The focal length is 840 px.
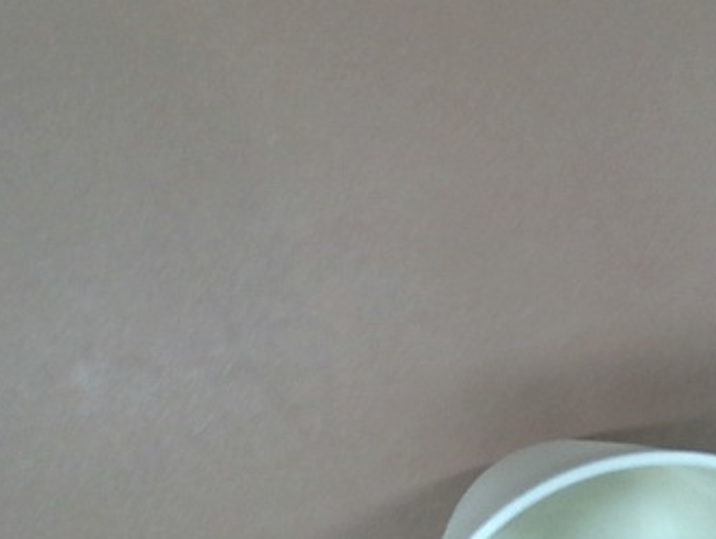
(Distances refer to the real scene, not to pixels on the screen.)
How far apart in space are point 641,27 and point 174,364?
0.154 metres

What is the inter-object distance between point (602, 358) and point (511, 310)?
0.027 m

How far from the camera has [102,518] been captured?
0.230 meters

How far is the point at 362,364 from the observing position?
222 mm

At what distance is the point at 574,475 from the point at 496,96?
0.123 metres

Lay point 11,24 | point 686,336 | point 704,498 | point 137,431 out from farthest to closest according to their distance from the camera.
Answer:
point 11,24, point 137,431, point 686,336, point 704,498

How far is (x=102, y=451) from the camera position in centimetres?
23.2

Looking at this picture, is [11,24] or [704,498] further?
[11,24]

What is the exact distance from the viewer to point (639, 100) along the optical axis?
0.218 m

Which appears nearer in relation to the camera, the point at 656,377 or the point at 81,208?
the point at 656,377

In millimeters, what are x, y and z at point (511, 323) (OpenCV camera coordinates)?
(40, 14, 216)

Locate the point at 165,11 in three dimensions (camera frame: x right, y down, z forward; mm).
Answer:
(-52, -70, 244)

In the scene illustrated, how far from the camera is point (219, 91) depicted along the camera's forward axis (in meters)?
0.239

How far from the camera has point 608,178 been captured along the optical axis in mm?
217

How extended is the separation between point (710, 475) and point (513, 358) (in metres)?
0.060

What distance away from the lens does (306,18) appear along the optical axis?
0.237 metres

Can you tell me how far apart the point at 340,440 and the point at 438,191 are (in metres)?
0.071

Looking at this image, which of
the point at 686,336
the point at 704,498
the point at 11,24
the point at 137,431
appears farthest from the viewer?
the point at 11,24

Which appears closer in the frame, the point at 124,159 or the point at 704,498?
the point at 704,498

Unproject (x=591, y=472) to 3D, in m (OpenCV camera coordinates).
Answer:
(0.038, 0.033, 0.130)

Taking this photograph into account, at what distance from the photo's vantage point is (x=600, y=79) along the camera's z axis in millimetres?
220

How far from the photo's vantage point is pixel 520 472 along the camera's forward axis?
16.8 centimetres
